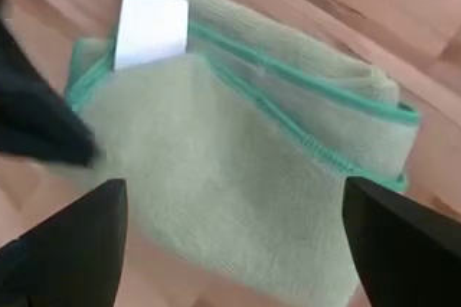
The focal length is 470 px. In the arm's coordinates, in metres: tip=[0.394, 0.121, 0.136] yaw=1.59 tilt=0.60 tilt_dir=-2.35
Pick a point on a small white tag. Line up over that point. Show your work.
Small white tag: at (153, 28)
Spot straight below the gripper: (326, 172)
Error right in the image ≈ -0.088 m
Error up in the image ≈ 0.075 m
Image right, in the arm's axes = (cos(yaw), sin(yaw)) = (cos(1.59), sin(1.59)) = (-0.019, 1.000)
Image up, in the arm's axes = (-sin(yaw), cos(yaw)) = (-1.000, -0.019)
Move = error right × image right + error up × image up = -0.088 × (-0.019, 1.000) + 0.075 × (-1.000, -0.019) = (-0.073, -0.089) m
Goal = tip + move = (0.394, 0.121) + (-0.073, -0.089) = (0.321, 0.032) m
Distance to move = √((-0.073)² + (-0.089)²) = 0.115 m
Lined up to begin with (within 0.02 m)? 0.115 ≥ 0.02, so no
